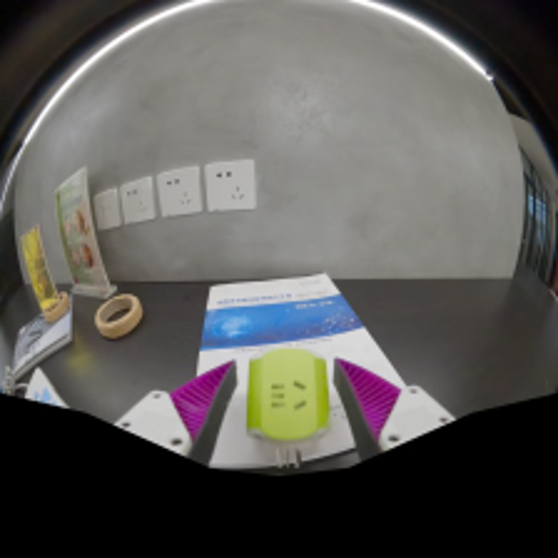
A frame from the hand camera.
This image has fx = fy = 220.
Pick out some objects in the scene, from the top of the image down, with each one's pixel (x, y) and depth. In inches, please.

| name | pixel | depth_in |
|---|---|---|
| white wall socket | [230, 185] | 13.7 |
| white wall socket | [180, 193] | 13.8 |
| white wall socket | [138, 198] | 13.8 |
| white wall socket | [108, 215] | 14.2 |
| beige tape roll | [133, 317] | 11.7 |
| blue and white book | [242, 322] | 11.5 |
| green plug adapter | [287, 402] | 5.2 |

